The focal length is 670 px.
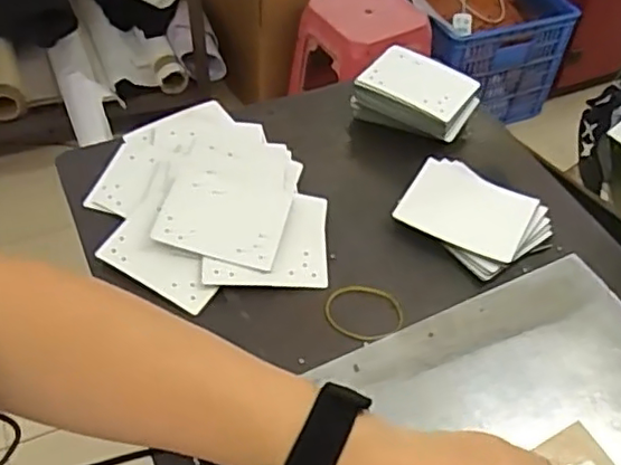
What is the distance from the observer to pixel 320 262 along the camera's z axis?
0.559 m

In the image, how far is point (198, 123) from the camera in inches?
25.41

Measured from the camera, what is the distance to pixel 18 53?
1880mm

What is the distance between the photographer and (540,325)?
0.493m

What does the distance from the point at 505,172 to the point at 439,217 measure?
0.348 ft

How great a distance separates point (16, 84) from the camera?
6.025 feet

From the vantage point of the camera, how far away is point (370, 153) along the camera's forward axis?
680mm

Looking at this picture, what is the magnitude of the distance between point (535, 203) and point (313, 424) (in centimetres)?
34.9

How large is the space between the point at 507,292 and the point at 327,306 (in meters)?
0.142

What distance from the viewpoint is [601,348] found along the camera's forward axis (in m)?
0.481

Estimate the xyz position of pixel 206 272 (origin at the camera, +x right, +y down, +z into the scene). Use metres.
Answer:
(-0.083, 0.032, 0.538)

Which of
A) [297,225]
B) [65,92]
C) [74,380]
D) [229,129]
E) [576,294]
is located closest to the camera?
[74,380]

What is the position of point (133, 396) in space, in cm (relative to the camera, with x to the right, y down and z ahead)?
(-8.4, 7.8, 32.1)

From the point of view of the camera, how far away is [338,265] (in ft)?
1.859

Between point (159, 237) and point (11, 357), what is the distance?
23.0 cm

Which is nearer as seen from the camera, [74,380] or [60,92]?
[74,380]

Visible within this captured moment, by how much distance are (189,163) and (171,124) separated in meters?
0.061

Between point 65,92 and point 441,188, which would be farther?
point 65,92

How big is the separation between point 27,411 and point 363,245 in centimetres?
31.4

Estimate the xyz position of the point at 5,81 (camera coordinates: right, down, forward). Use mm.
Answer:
(-825, -411, 1842)

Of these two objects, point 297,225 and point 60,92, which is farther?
point 60,92

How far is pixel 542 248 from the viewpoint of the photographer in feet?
1.865

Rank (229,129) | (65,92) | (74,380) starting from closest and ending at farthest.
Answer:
(74,380)
(229,129)
(65,92)
